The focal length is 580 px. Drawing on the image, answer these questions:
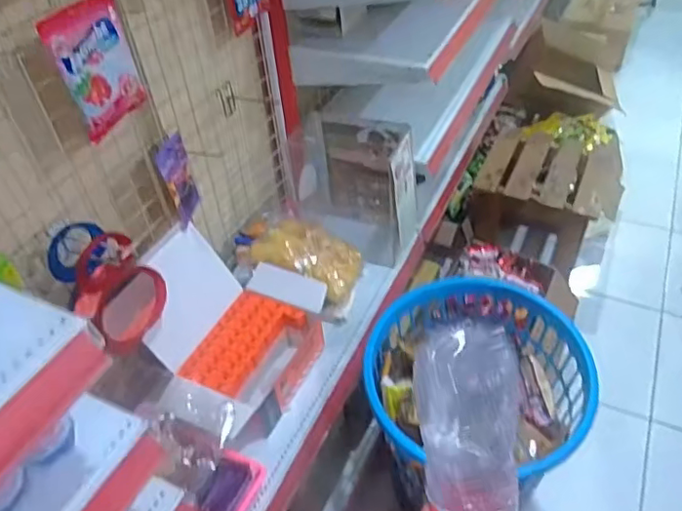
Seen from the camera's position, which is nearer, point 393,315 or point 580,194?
point 393,315

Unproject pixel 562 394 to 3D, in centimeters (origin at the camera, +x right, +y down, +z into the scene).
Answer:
(44.6, 28.0, 115.6)

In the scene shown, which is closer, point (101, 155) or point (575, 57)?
point (101, 155)

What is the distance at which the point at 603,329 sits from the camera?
5.682ft

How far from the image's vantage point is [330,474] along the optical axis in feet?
4.362

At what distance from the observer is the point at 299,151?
1.496 m

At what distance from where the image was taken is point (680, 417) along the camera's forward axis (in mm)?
1536

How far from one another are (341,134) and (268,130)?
19.4 centimetres

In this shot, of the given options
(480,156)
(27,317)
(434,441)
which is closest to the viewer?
(434,441)

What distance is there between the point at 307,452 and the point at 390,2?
3.263 feet

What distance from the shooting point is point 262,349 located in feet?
3.867

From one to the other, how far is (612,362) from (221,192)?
3.920 feet

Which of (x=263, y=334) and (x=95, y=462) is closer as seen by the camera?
(x=95, y=462)

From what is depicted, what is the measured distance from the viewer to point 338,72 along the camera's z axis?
1384mm

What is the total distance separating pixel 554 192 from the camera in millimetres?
1611

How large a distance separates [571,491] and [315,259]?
2.742 feet

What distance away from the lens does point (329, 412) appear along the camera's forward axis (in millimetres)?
1215

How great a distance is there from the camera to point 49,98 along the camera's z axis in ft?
2.921

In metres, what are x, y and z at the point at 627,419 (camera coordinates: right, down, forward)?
(0.759, 0.435, 1.514)

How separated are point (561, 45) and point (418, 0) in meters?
1.196

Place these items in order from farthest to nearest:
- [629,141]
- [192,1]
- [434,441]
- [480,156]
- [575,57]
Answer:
[629,141]
[575,57]
[480,156]
[192,1]
[434,441]

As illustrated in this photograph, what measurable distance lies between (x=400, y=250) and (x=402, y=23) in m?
0.527

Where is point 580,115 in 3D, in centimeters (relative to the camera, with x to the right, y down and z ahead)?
(94.3, -55.2, 226.2)
